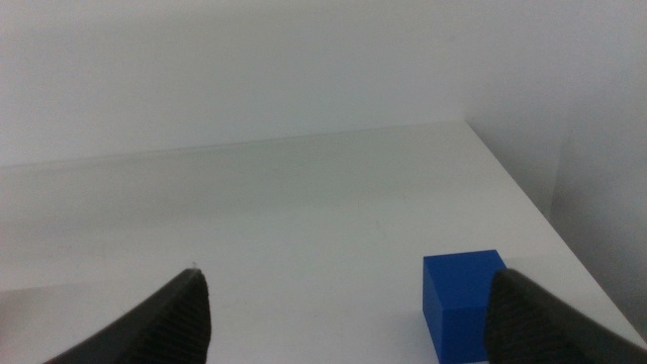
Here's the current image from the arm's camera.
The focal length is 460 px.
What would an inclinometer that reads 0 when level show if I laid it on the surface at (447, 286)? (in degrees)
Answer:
1
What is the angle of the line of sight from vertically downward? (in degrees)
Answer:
61
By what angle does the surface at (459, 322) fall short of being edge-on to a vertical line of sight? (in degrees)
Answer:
1
